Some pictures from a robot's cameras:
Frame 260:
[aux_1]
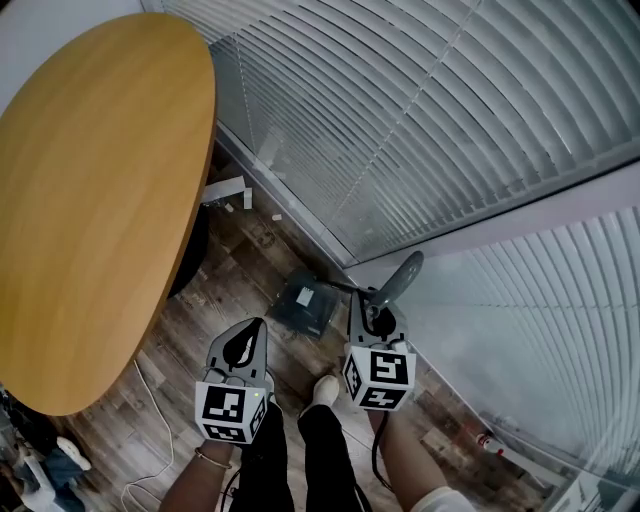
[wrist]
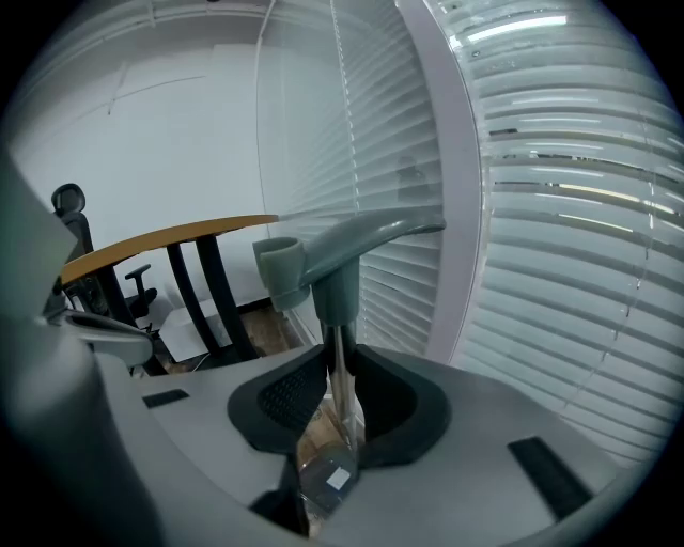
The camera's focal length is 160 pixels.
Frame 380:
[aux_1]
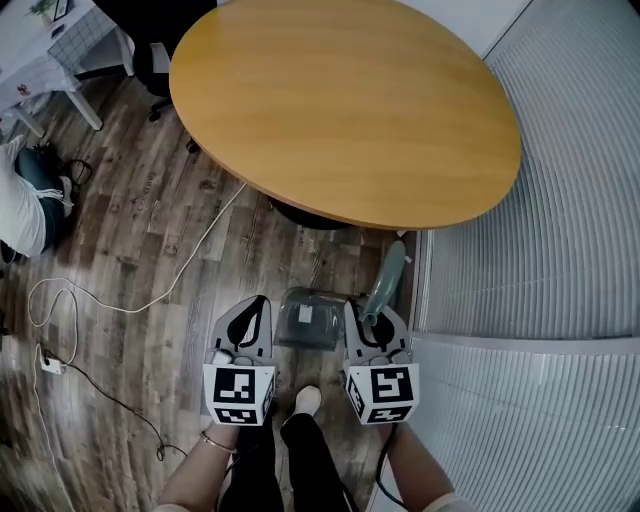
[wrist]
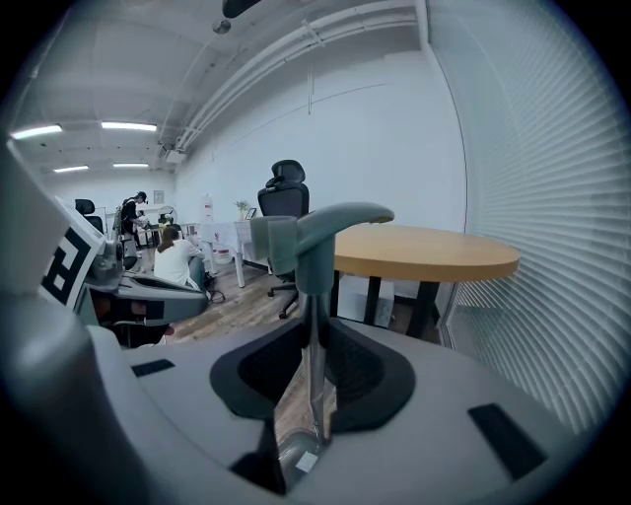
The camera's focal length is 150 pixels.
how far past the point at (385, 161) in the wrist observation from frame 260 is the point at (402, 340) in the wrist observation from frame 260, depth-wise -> Roughly 6 centimetres.
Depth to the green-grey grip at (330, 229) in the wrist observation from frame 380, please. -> Roughly 8 centimetres.
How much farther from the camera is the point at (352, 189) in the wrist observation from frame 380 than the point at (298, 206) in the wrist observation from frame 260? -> 72 centimetres.
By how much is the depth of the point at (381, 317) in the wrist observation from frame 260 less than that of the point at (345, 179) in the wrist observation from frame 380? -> 93 centimetres.
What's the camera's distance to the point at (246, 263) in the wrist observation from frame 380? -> Roughly 236 centimetres.
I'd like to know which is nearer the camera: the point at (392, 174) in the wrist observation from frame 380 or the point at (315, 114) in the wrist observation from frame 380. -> The point at (392, 174) in the wrist observation from frame 380.
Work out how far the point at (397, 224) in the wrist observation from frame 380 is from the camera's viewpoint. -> Roughly 103 centimetres.
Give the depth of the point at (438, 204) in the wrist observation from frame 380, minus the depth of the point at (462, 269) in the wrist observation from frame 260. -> 71 centimetres.
